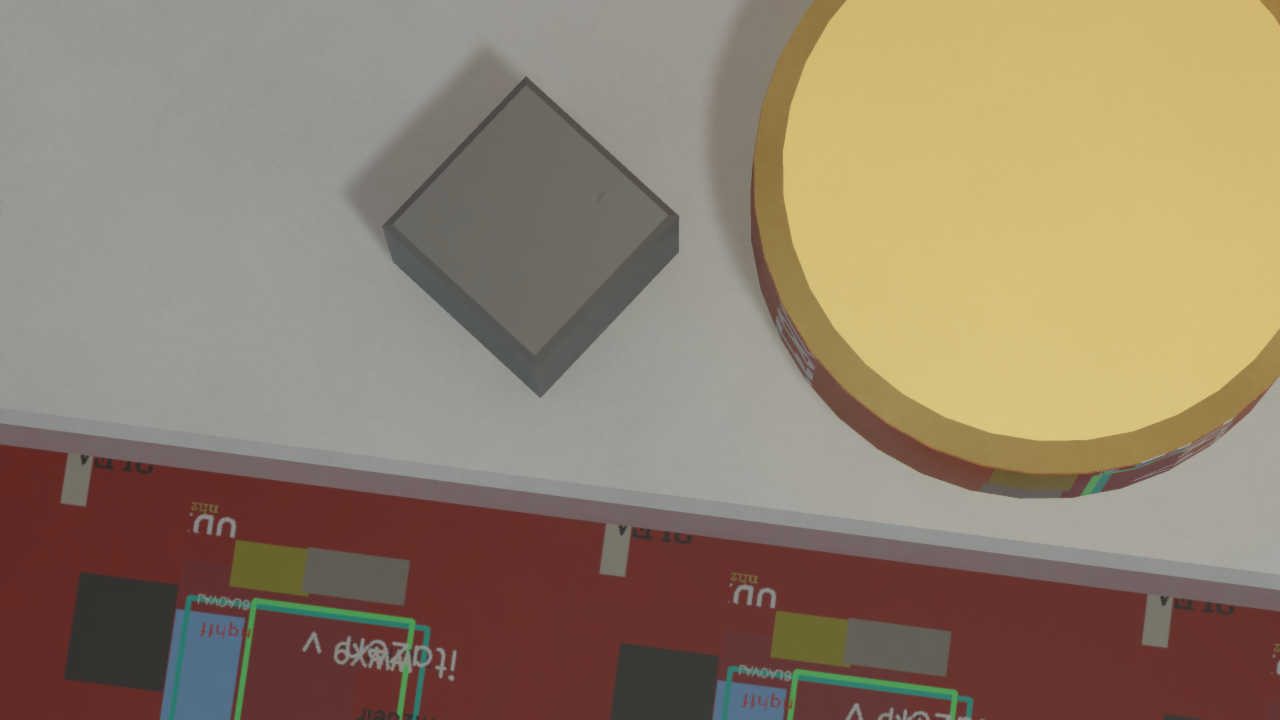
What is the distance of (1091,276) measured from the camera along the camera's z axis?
26.28 inches

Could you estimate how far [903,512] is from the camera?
0.699m

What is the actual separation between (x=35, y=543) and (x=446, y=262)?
27.68 inches

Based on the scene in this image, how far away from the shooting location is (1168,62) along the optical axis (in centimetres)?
67.3

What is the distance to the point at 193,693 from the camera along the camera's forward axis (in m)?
1.352

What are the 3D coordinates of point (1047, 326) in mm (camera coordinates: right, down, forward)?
(57, -5, 666)

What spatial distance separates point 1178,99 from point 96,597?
731mm

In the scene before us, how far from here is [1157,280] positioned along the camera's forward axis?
0.667m

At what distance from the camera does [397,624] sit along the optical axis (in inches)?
53.35

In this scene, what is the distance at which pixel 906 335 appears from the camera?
0.666m

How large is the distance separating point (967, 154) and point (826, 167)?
0.066ft

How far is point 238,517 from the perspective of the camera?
1.360 m

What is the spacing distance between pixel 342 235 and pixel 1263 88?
0.138m

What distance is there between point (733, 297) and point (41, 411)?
10.4 centimetres

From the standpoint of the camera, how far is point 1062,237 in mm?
669

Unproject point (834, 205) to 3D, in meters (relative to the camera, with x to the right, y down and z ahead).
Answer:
(0.027, -0.022, 0.670)

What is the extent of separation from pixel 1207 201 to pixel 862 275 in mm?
50

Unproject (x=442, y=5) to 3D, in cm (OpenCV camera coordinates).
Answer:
(-3.0, -5.3, 71.2)

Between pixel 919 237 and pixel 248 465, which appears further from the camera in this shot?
pixel 248 465
